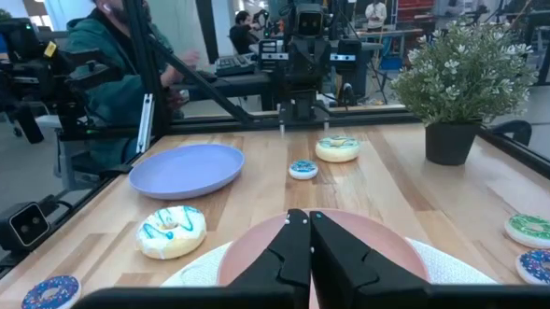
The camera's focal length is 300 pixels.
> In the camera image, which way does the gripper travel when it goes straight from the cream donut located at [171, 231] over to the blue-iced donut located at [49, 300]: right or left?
left
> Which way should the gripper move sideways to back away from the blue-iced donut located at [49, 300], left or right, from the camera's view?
right
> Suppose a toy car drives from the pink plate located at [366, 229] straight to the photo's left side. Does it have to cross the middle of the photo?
yes
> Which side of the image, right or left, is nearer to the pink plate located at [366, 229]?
right
